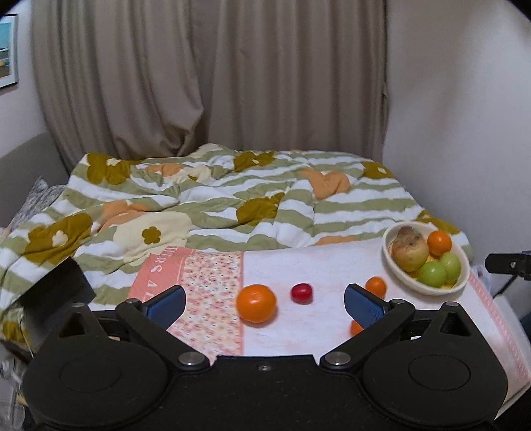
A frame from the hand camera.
From this photo, how wide is the larger orange at (x=257, y=300) in mm? Number only.
=> 55
What is the distance between the camera and the bowl in mm? Number only.
=> 357
